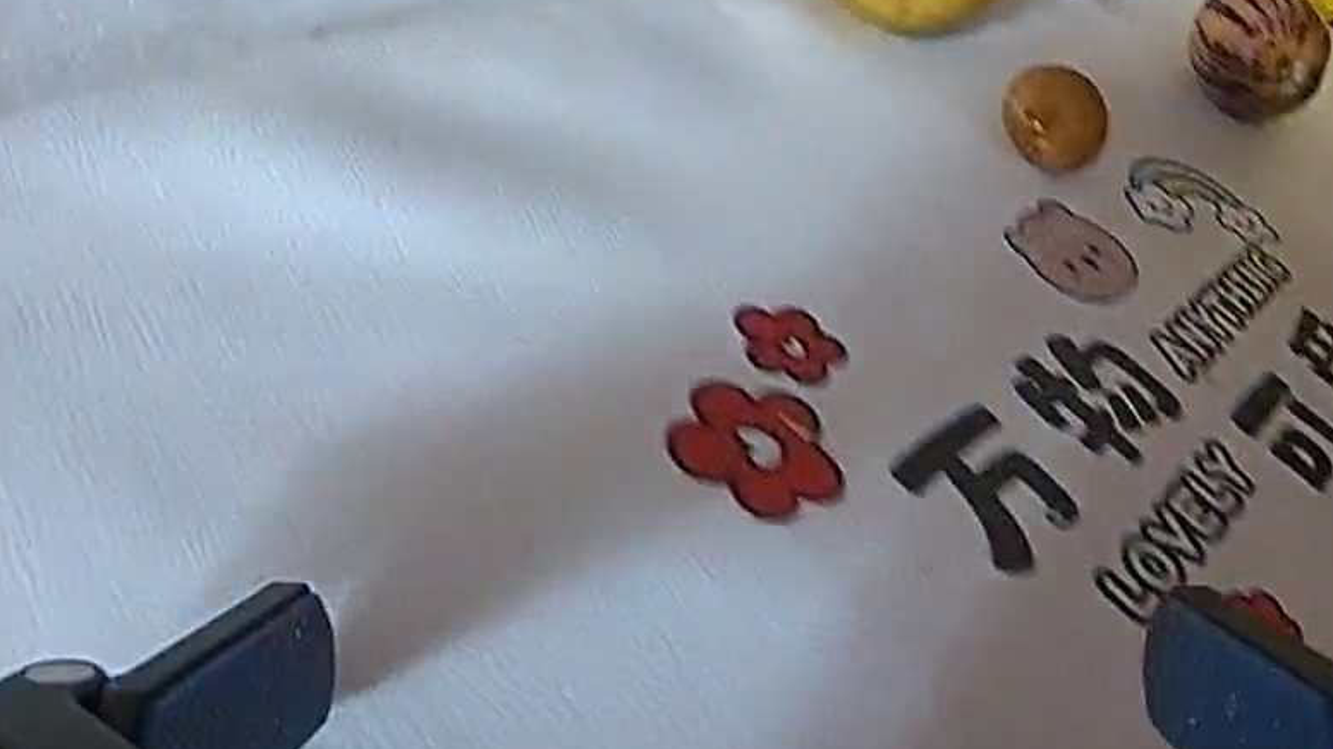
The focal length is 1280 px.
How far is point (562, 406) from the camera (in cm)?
20.8
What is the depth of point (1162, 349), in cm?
28.6
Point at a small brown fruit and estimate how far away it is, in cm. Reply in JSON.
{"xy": [1055, 115], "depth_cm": 31.8}
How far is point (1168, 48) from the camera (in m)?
0.438
